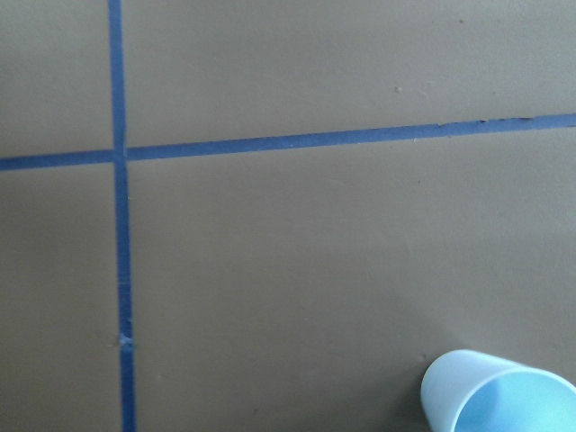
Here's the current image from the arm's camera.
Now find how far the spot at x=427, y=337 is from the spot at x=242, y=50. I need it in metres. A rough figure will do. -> about 0.25 m
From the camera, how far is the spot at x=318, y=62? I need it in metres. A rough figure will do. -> about 0.31 m
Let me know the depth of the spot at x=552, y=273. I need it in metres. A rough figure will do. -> about 0.30 m
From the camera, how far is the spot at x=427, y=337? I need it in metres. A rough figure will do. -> about 0.29 m
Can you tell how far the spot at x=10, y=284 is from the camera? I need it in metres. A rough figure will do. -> about 0.30 m
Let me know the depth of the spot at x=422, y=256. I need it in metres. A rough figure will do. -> about 0.30 m
